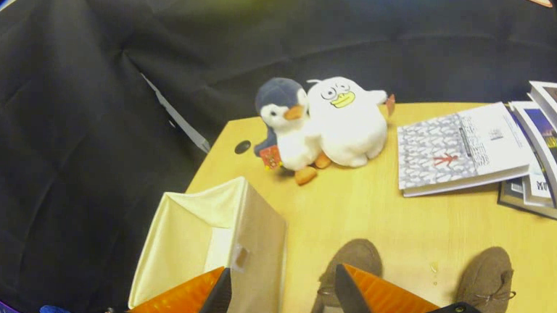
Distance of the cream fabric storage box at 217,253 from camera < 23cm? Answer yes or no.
No
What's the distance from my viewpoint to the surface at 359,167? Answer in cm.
About 49.3cm
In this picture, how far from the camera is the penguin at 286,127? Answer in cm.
About 45.5cm
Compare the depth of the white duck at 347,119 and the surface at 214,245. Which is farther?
The surface at 214,245
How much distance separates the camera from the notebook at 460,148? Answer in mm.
About 335mm
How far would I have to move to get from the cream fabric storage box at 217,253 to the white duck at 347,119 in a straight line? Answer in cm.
About 42.3cm
